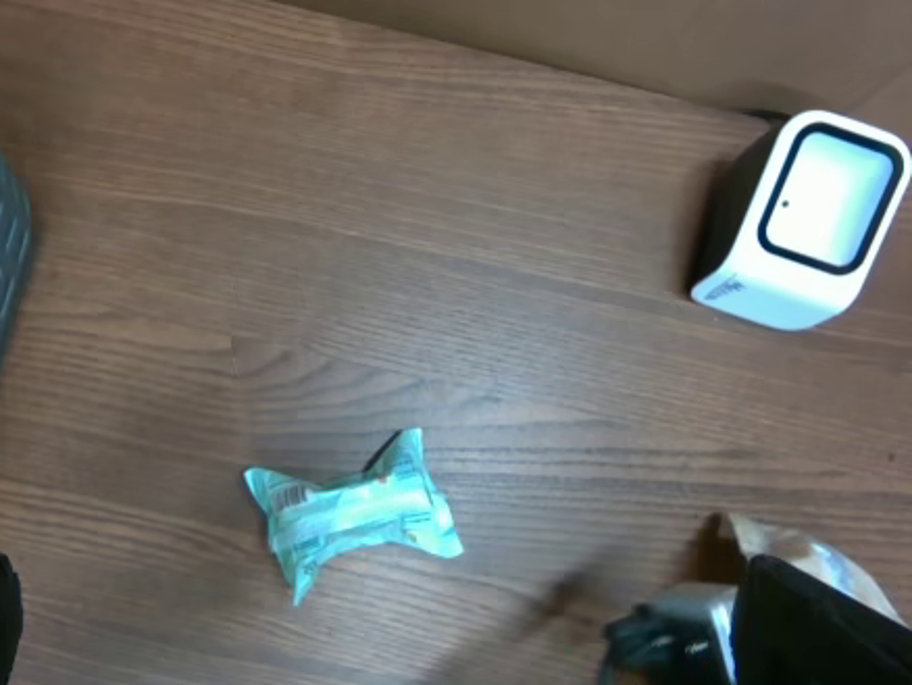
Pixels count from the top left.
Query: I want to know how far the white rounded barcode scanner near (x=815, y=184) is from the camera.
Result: 422 millimeters, roughly.
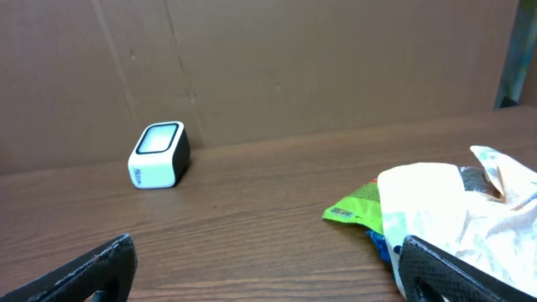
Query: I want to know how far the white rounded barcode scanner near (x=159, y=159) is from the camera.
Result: 490 millimeters, roughly.
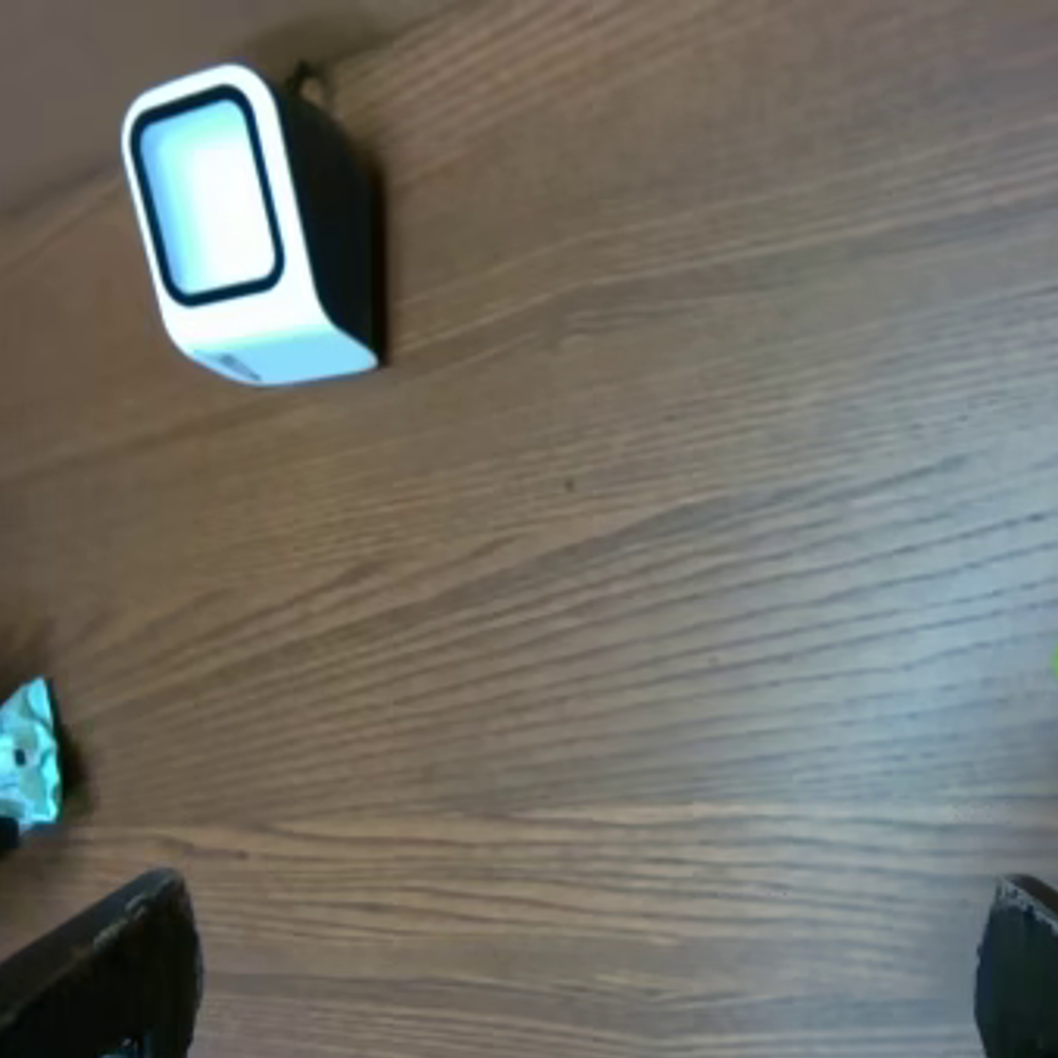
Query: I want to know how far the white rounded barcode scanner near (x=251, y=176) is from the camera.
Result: 426 millimeters, roughly.
